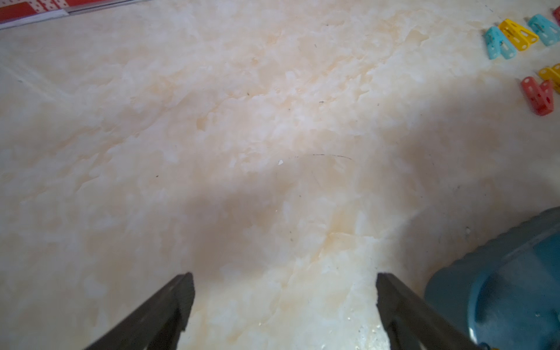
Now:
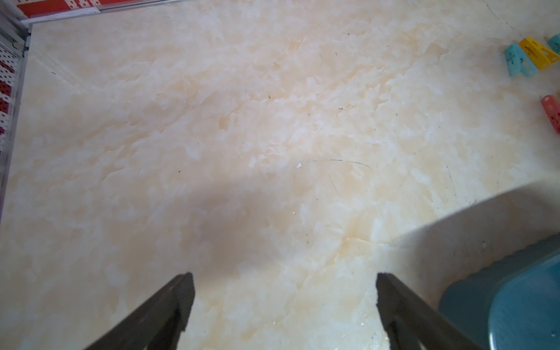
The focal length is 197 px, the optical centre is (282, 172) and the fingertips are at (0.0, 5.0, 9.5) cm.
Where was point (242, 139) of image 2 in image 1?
[221, 139]
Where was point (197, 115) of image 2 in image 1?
[173, 117]
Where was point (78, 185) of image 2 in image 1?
[50, 196]
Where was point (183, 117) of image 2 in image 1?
[158, 120]
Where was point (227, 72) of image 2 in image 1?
[203, 71]
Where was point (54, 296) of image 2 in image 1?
[30, 313]
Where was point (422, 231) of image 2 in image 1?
[406, 221]
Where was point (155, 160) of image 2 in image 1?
[132, 166]
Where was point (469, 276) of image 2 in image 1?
[454, 263]
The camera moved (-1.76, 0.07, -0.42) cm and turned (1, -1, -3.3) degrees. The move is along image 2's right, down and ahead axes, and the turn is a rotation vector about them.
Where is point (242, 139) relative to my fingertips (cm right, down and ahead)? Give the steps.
Match in image 1: (221, 139)
Lens distortion: small
Corrected for the turn = (221, 139) rotated by (-1, 1, 3.3) degrees = (227, 139)
Parallax in x = 227 - 242 = -15 px
Pixels from centre = 227 - 282 = -55 px
Depth = (focal length · move right - pixels from centre · move ahead) / parallax = (197 · (-1.76) - (-55) · (-0.42)) / (-15) = (-346.72 - 23.1) / (-15) = -369.82 / (-15) = 24.7 cm
Right of the camera ≈ -5.0 cm
Down from the camera ≈ -3.9 cm
Offset = (right, down, depth) - fingertips = (-5.0, -3.9, 24.7) - (0.0, 5.0, 9.5) = (-5.0, -8.9, 15.2) cm
Between the fingers? no
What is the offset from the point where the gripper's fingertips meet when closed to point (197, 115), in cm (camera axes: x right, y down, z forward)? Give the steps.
Match in image 1: (173, 117)
Lens distortion: small
Corrected for the turn = (173, 117) rotated by (-1, 1, 3.3) degrees = (181, 115)
Parallax in x = 181 - 197 = -16 px
Pixels from centre = 181 - 282 = -101 px
Depth = (focal length · move right - pixels from centre · move ahead) / parallax = (197 · (-1.76) - (-101) · (-0.42)) / (-16) = (-346.72 - 42.42) / (-16) = -389.14 / (-16) = 24.3 cm
Right of the camera ≈ -10.6 cm
Down from the camera ≈ -6.6 cm
Offset = (right, down, depth) - fingertips = (-10.6, -6.6, 24.3) - (0.0, 5.0, 9.5) = (-10.6, -11.6, 14.8) cm
Between the fingers? no
